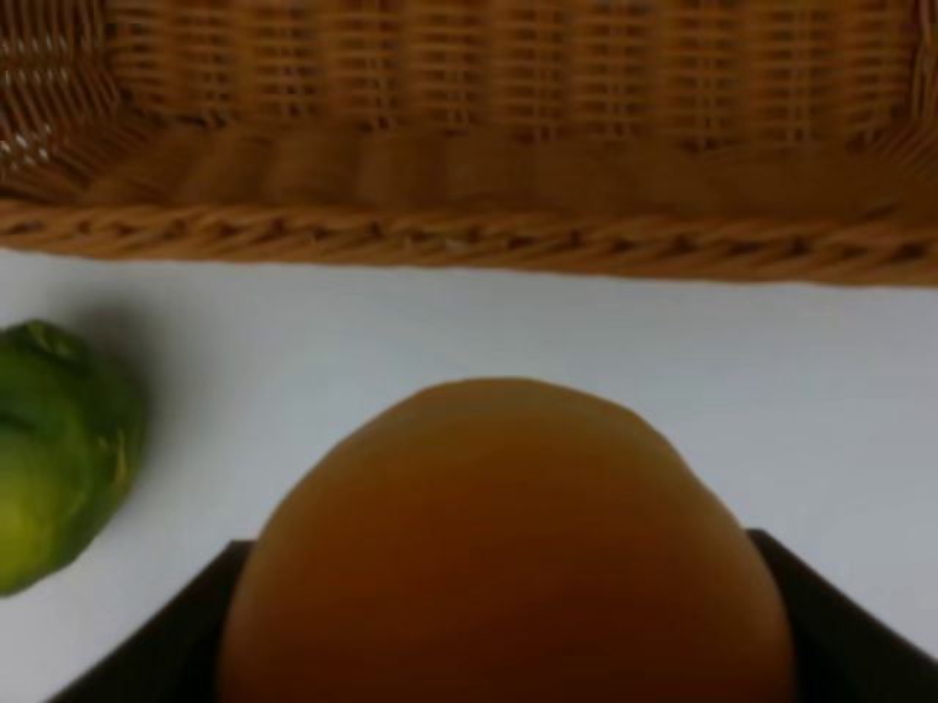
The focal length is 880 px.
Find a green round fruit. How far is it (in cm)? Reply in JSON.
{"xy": [57, 448], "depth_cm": 23.8}
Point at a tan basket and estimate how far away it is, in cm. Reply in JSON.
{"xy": [469, 163], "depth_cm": 24.7}
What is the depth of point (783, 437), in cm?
28.5
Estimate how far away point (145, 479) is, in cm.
29.3
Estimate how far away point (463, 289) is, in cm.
28.2
